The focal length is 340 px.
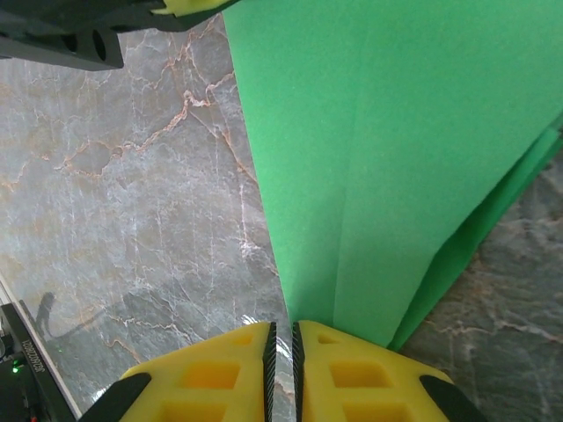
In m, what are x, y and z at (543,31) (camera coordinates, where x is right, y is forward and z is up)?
(0.040, 0.053, 0.028)

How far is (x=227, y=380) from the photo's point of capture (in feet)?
0.234

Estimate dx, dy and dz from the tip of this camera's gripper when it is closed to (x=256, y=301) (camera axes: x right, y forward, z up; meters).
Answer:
(-0.009, 0.013, 0.006)

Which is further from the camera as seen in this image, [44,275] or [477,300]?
[44,275]

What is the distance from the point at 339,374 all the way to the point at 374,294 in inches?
0.74

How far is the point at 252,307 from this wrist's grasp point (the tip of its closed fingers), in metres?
0.019

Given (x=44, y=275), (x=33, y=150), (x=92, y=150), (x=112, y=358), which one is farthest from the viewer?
(x=44, y=275)

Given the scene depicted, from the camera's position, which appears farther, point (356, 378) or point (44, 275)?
point (44, 275)

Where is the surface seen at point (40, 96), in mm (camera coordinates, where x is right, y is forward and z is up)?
(-156, 216, 71)

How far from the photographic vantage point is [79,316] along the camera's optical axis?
223mm

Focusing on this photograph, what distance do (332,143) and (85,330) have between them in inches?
8.57

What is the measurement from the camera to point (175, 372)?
0.213ft

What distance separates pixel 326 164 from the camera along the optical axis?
0.268 feet

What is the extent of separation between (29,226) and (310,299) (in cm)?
28.5

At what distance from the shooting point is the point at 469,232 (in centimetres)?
6.4

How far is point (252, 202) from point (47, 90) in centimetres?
18.2

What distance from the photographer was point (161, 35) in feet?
0.395

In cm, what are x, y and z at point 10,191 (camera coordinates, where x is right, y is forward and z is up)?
(-24.4, 30.3, 1.5)

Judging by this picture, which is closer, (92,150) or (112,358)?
(92,150)

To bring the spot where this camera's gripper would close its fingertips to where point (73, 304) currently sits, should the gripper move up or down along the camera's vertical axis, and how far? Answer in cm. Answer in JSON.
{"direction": "down", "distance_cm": 3.0}

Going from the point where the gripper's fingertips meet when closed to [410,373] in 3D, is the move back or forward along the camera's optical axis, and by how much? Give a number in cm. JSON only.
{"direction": "back", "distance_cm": 2.9}

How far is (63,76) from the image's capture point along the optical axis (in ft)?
0.606

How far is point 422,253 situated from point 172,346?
0.388 feet

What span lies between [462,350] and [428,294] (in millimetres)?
12

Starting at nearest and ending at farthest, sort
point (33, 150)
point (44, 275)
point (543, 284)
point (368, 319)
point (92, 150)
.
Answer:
point (543, 284) → point (368, 319) → point (92, 150) → point (33, 150) → point (44, 275)

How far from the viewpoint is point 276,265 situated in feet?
0.324

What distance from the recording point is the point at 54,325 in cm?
27.0
